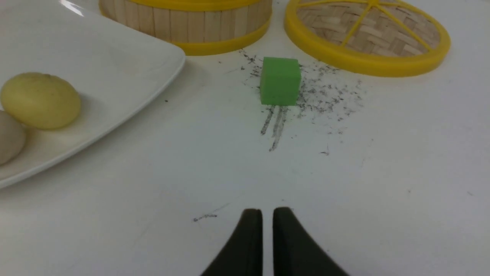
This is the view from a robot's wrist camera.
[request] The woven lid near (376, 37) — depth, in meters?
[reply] around 0.411 m
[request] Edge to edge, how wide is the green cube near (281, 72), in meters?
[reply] around 0.037 m
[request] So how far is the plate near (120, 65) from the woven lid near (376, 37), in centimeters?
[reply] around 29.1 cm
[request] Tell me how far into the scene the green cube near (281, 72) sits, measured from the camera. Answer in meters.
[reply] around 0.327 m
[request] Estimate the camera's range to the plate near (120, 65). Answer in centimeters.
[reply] around 36.1 cm
